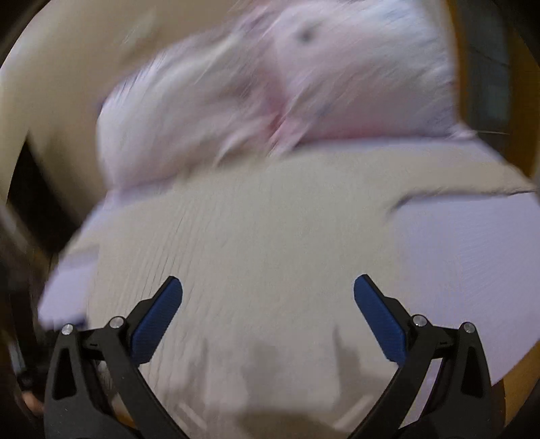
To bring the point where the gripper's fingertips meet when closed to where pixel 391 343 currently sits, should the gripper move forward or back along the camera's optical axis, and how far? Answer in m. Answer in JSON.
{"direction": "back", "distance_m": 0.068}

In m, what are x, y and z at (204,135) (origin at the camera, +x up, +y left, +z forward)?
(0.167, 0.126, 0.365)

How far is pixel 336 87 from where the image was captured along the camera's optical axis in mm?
300

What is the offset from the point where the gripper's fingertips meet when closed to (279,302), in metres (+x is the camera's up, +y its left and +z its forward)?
(-0.035, -0.008, 0.042)

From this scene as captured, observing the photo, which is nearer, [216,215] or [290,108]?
[216,215]

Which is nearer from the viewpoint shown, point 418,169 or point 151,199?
point 418,169

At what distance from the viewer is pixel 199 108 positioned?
344 mm

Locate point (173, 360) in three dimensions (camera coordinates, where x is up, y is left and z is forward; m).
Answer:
(-0.130, 0.089, 0.145)

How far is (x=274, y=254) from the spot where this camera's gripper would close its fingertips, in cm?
8.6

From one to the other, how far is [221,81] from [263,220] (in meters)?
0.291

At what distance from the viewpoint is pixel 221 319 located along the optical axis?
171 millimetres

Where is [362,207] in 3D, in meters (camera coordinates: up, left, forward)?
(0.016, -0.111, 0.228)

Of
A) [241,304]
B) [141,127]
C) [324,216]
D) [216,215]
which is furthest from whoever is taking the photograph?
[141,127]

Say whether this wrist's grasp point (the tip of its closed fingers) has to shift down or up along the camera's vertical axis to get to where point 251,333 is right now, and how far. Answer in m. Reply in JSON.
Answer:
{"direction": "down", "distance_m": 0.059}

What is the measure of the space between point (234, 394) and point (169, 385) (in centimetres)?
6.5

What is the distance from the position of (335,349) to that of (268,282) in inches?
3.51

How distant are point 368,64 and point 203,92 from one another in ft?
1.034

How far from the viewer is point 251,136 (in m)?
0.368

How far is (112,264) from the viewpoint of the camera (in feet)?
0.913

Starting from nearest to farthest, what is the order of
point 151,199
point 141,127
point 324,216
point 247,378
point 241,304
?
1. point 247,378
2. point 241,304
3. point 324,216
4. point 141,127
5. point 151,199

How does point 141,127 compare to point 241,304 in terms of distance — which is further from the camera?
point 141,127

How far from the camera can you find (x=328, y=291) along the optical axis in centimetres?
16.7

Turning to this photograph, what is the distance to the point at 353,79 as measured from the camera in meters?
0.282

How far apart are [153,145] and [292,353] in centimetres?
43.9

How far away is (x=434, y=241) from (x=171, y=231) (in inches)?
13.85

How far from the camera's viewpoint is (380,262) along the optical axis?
169 mm

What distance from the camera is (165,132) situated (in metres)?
0.359
